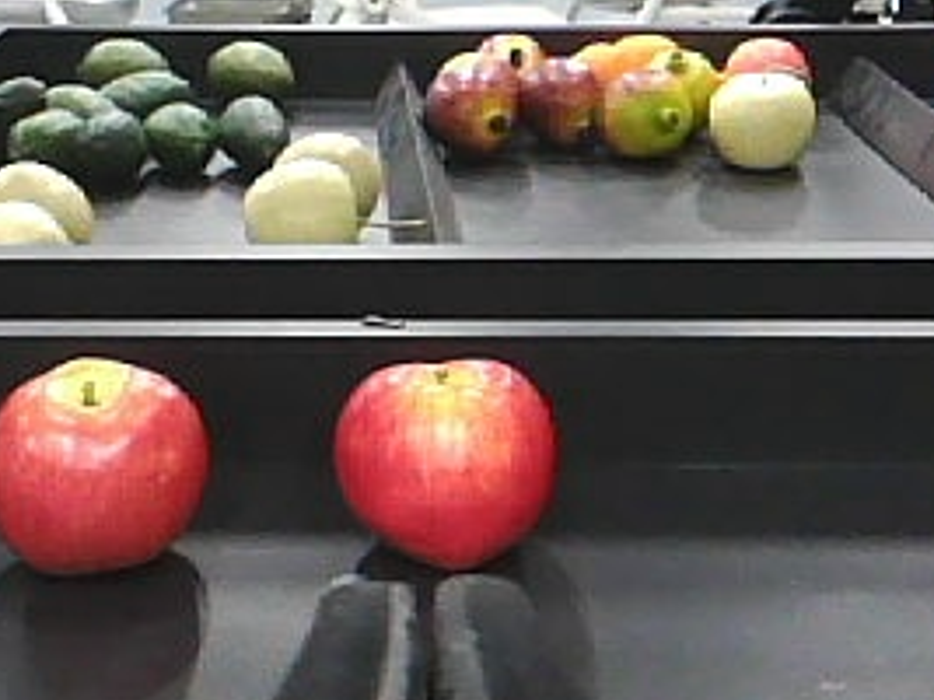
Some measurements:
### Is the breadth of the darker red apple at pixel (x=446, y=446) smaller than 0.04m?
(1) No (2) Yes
1

